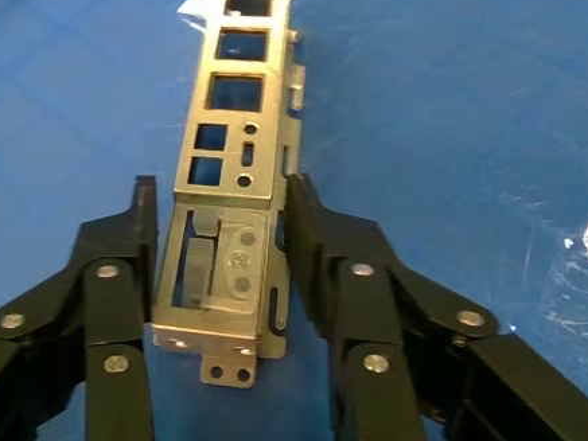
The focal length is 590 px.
Query: How far back from the lens is point (x=237, y=168)? I need it in cm.
Result: 16.4
Query: i need the depth for point (x=26, y=153)
I need it in cm.
Result: 19.5
Query: does point (x=53, y=202) sit closer to the lens than point (x=550, y=98) does
Write 1 for yes and 0 for no.
Result: 1
Query: Let me know the depth of point (x=338, y=145). I need it in cm.
Result: 20.5
